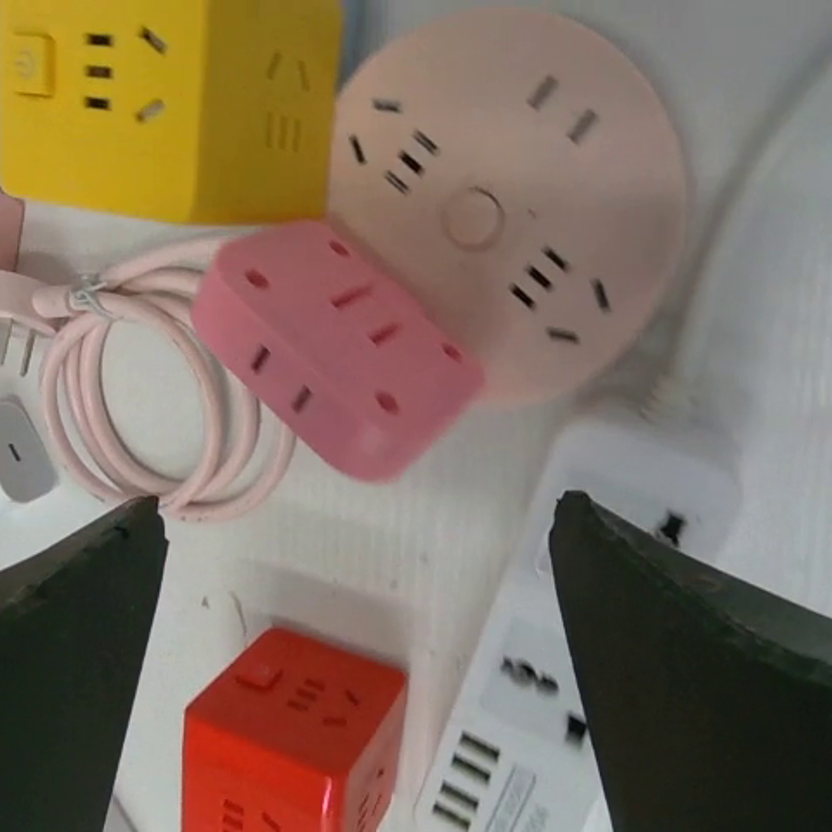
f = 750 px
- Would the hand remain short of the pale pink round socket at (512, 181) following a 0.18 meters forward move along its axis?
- nope
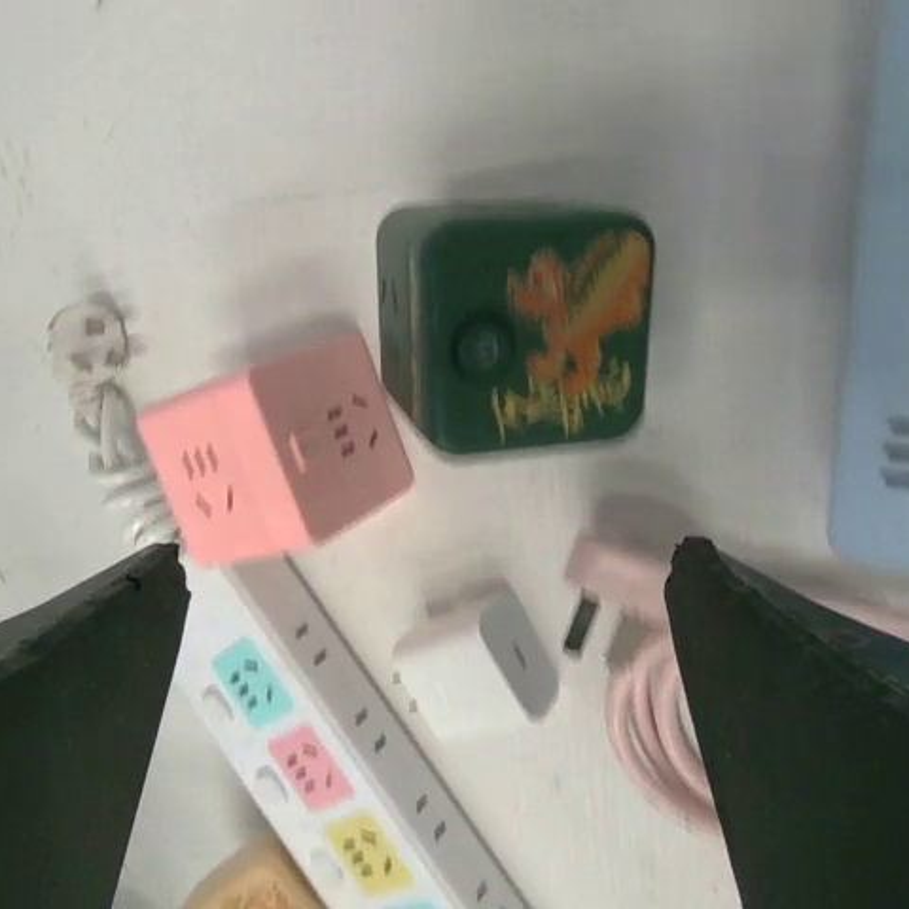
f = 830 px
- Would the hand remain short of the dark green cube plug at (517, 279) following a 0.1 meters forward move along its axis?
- nope
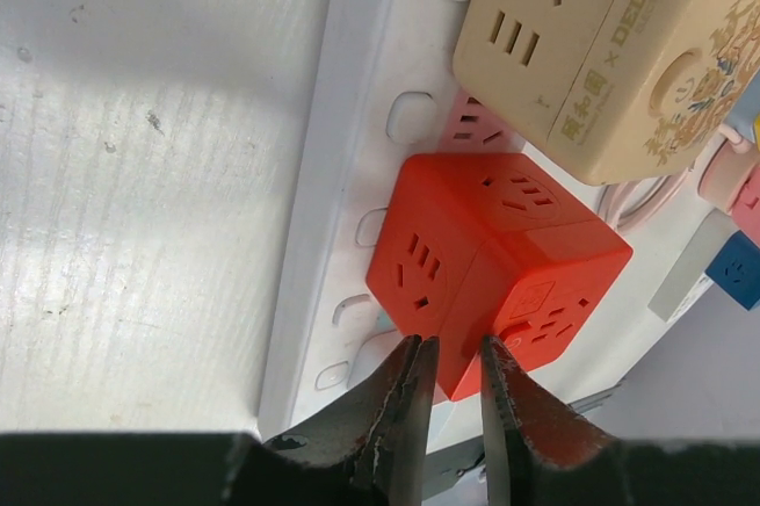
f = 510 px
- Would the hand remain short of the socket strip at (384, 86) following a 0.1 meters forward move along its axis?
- nope
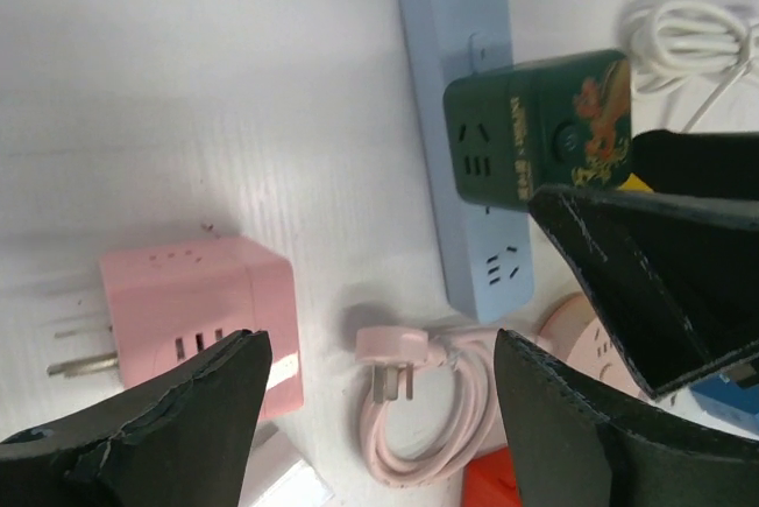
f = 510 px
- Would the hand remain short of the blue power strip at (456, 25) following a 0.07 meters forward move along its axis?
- yep
